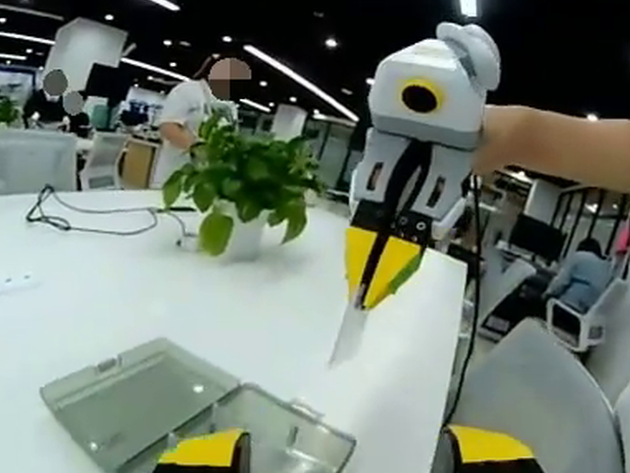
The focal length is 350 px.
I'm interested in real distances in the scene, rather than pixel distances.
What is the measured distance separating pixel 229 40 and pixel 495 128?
17.782ft

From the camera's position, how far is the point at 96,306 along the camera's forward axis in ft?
1.348

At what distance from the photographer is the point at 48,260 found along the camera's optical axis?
0.482 metres

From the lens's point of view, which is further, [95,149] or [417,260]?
[95,149]

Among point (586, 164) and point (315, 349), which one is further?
point (315, 349)

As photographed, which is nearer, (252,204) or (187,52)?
(252,204)

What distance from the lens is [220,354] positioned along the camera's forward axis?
404 mm

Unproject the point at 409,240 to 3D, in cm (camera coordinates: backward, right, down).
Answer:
(-20.8, 5.7, 0.2)

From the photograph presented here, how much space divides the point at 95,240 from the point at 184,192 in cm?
22.1

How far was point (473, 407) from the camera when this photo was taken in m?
0.363

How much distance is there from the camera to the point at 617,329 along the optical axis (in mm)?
1664

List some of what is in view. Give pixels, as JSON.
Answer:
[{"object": "short clear divider", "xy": [349, 331]}]

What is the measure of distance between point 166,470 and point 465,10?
319.4 cm

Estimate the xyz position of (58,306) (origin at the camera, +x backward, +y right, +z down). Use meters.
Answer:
(-0.374, -0.352, 0.081)

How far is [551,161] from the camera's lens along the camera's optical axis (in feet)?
0.929

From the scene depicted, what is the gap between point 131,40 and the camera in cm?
451.0

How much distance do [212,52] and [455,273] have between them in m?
5.232

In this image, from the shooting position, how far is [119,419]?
223 mm
